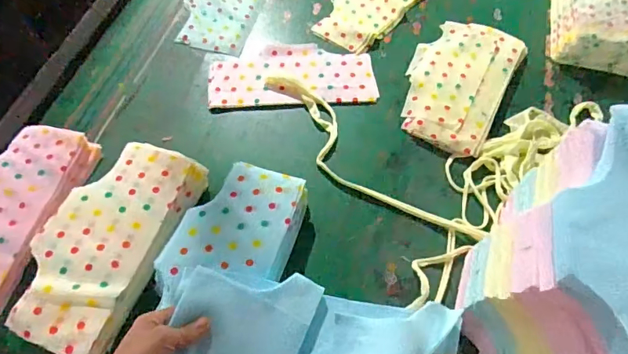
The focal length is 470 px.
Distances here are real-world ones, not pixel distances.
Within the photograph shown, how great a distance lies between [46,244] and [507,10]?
36.03 inches

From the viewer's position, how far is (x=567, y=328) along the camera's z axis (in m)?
0.41

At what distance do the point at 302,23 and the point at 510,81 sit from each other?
402mm

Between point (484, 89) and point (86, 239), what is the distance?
2.147 ft

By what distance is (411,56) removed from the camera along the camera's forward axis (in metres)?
0.86

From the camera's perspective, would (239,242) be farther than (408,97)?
No

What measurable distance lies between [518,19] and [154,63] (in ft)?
2.34

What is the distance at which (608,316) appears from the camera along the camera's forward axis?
377mm

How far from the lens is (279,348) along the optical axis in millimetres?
552

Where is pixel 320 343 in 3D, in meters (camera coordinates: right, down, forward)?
(0.007, 0.199, 0.559)

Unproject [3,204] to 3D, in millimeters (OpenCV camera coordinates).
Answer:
(-436, 39, 648)

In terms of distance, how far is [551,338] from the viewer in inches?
16.92

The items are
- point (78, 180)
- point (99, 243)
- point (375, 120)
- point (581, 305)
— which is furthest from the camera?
point (375, 120)

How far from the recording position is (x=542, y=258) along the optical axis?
0.44 meters

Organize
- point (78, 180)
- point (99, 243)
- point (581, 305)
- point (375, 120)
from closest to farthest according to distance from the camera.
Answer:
point (581, 305), point (99, 243), point (78, 180), point (375, 120)

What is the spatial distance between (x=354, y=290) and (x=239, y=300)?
6.55 inches

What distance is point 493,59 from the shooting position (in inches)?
32.74

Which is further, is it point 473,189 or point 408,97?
point 408,97

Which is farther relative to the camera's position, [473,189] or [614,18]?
[614,18]

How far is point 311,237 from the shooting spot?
0.67 m

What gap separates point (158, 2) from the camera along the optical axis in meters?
0.96

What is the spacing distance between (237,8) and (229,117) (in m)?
0.28

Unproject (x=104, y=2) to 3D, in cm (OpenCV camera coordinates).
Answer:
(-44.2, -36.8, 97.4)
